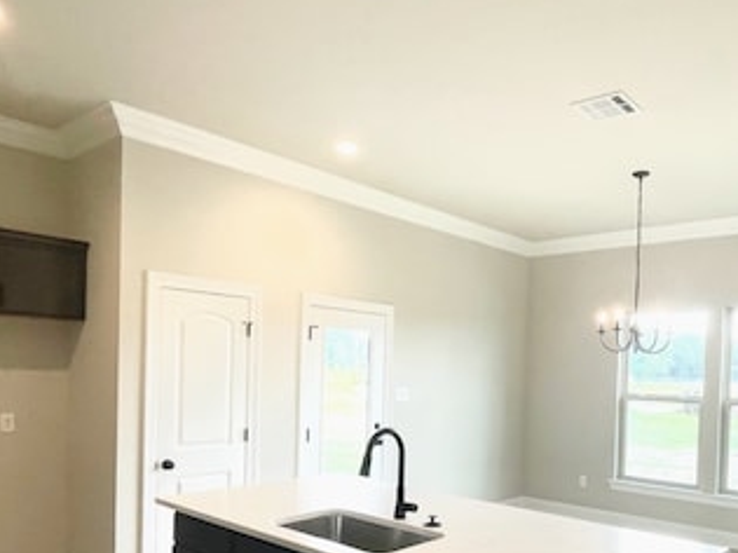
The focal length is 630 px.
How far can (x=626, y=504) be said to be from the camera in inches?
220

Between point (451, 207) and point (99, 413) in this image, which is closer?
point (99, 413)

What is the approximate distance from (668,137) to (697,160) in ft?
1.65

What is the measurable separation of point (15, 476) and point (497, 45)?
12.2 ft

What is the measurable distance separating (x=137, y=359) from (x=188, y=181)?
1.14 m

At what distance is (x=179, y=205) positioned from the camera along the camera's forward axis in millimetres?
4194

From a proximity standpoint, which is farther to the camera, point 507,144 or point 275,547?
point 507,144

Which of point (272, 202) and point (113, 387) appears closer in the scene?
point (113, 387)

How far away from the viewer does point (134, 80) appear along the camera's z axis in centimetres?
363

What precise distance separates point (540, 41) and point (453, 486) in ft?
14.0

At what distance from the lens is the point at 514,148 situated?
163 inches

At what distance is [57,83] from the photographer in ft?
12.3

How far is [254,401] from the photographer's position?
14.2 ft

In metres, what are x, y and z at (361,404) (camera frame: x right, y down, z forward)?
(-0.04, 1.06, 5.10)

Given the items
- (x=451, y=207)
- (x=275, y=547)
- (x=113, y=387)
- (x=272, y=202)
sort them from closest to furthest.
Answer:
(x=275, y=547)
(x=113, y=387)
(x=272, y=202)
(x=451, y=207)

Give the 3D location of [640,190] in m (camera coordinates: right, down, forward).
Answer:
(2.12, -0.65, 4.77)

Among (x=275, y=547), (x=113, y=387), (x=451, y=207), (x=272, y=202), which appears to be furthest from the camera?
(x=451, y=207)

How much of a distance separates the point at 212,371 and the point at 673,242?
4.22m

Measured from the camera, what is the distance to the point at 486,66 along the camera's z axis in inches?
123

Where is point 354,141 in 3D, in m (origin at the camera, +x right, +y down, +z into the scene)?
(-0.05, -0.81, 4.24)

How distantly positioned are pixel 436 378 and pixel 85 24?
3.75 m

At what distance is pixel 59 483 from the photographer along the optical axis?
424 centimetres

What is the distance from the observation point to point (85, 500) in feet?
13.2
